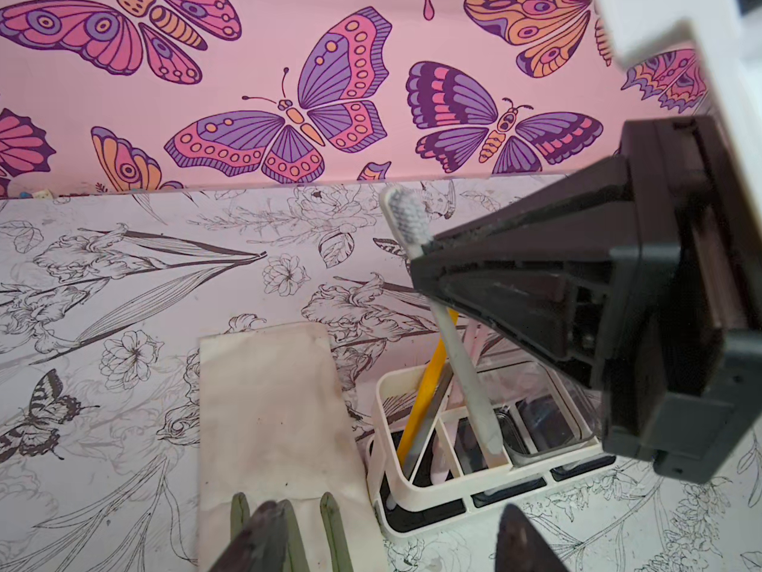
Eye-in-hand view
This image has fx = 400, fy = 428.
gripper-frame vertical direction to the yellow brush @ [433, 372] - down
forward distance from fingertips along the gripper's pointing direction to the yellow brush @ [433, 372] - 17.2 cm
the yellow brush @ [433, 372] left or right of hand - right
